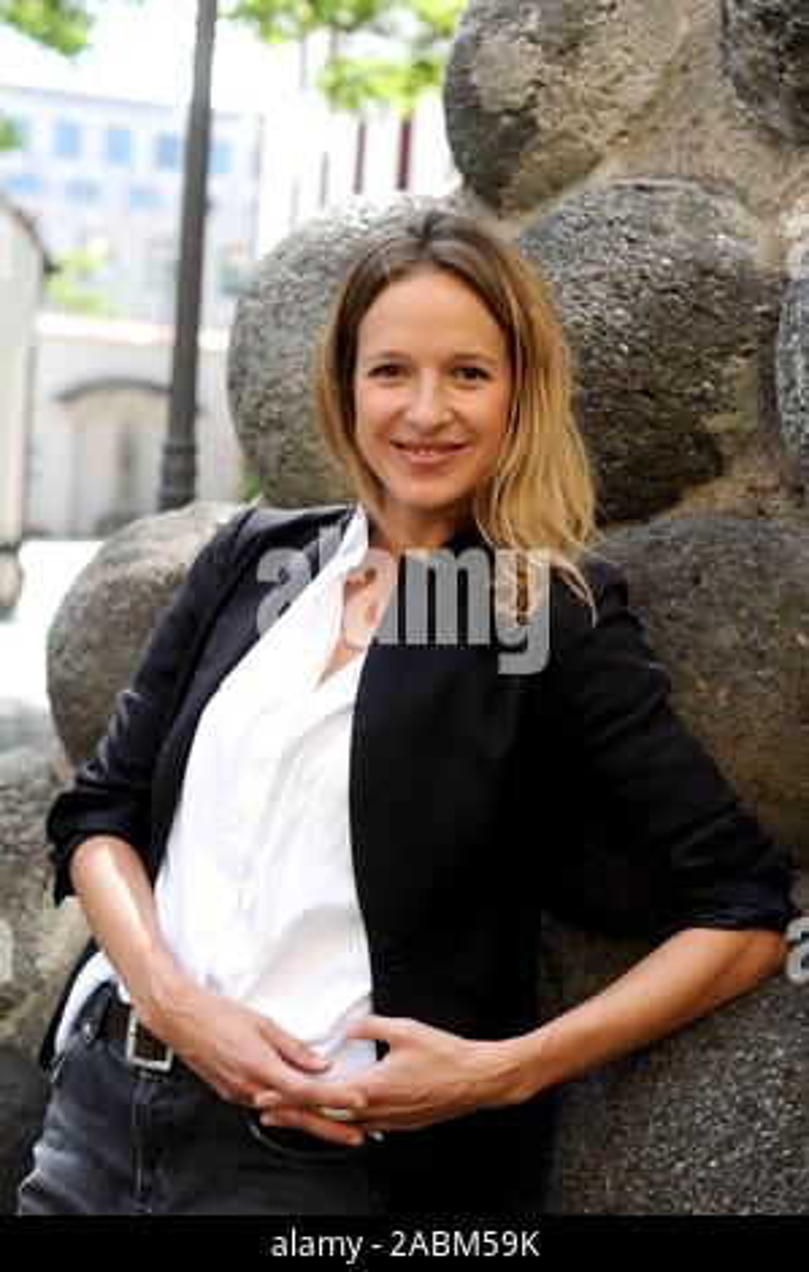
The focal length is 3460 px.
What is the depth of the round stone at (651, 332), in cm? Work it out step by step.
Edge pixels: (587, 185), (678, 500)
Physical span ≈ 24.9 cm
Span in pixels = √((678 − 587)² + (500 − 185)²) = 328 px
Distance = focal length × physical span ÷ span in pixels = 3460 × 24.9 ÷ 328 = 262.7 cm
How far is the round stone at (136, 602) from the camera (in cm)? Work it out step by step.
Edge pixels: (231, 505), (73, 767)
Physical span ≈ 27.0 cm
Span in pixels = √((231 − 73)² + (767 − 505)²) = 306 px
Distance = focal length × physical span ÷ span in pixels = 3460 × 27.0 ÷ 306 = 305.3 cm
